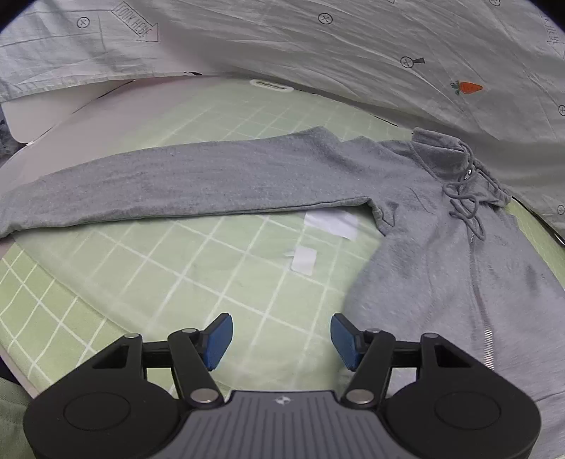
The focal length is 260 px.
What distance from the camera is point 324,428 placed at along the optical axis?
1.95 inches

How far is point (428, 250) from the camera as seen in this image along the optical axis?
26.9 cm

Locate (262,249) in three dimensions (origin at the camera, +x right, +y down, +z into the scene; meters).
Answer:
(-0.017, -0.007, 0.242)

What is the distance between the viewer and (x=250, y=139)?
13.75 inches

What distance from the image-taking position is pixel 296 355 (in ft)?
0.625

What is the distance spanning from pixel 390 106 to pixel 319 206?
1.273 ft

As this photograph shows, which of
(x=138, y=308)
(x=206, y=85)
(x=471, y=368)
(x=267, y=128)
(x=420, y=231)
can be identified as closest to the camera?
(x=471, y=368)

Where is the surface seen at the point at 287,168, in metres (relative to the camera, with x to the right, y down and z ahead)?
(0.008, -0.112, 0.320)

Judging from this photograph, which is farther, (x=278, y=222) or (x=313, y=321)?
(x=278, y=222)

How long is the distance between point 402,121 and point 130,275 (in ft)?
1.932

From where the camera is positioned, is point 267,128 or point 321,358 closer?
point 321,358

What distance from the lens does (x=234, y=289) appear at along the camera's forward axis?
214 millimetres

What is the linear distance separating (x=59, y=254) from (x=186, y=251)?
0.460ft

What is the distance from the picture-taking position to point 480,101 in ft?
1.221

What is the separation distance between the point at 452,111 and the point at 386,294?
49.4 cm

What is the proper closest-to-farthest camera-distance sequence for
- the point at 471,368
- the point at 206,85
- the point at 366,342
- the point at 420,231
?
1. the point at 471,368
2. the point at 366,342
3. the point at 420,231
4. the point at 206,85

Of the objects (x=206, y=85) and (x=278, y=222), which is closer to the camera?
(x=278, y=222)

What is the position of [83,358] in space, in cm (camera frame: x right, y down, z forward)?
(-15.5, 7.9, 15.1)

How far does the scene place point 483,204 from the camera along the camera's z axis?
1.235 ft

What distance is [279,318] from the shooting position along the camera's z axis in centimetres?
20.6

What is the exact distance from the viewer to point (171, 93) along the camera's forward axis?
0.423 metres

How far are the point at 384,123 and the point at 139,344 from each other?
0.590 metres

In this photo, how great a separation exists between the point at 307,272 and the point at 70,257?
0.231 metres
